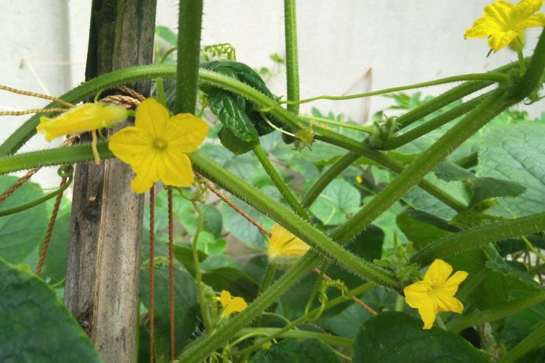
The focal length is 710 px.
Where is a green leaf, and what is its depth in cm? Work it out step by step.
Pixel: (243, 105)
Opposite edges: (217, 60), (268, 132)
Apparent size = √((268 − 217)² + (132 − 60)²) = 88 px
Actual size ≈ 4.7 cm
Distance from the camera = focal length × actual size ÷ apparent size = 710 × 4.7 ÷ 88 = 37.9 cm
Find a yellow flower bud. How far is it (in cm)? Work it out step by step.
Pixel: (82, 119)
Opposite edges: (36, 129), (126, 110)
Apparent size = √((126 − 36)² + (129 − 110)²) = 92 px
Actual size ≈ 4.2 cm
Distance from the camera = focal length × actual size ÷ apparent size = 710 × 4.2 ÷ 92 = 32.4 cm
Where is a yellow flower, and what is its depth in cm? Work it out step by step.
Pixel: (159, 146)
Opposite edges: (129, 163), (204, 121)
Apparent size = √((204 − 129)² + (163 − 121)²) = 86 px
Actual size ≈ 3.7 cm
Distance from the camera = focal length × actual size ÷ apparent size = 710 × 3.7 ÷ 86 = 30.5 cm
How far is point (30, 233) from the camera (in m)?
0.469
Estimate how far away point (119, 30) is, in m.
0.369
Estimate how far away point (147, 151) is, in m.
0.306
